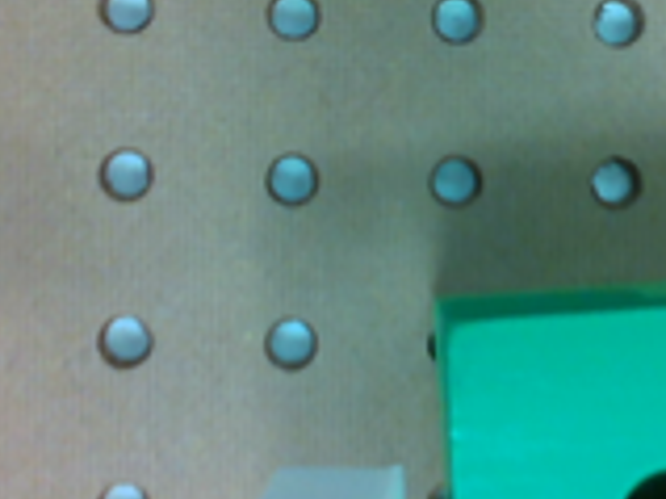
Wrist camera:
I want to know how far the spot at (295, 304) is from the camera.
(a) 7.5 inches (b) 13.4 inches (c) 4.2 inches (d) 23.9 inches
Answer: (a)
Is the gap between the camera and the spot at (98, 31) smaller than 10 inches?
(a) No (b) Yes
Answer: (b)
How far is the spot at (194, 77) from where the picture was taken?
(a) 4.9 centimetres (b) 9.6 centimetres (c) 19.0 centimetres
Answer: (c)
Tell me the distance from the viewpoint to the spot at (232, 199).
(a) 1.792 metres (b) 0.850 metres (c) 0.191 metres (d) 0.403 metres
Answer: (c)
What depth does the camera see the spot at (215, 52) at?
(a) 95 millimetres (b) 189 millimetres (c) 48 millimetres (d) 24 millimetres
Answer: (b)
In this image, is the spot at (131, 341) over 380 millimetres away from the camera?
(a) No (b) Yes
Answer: (a)
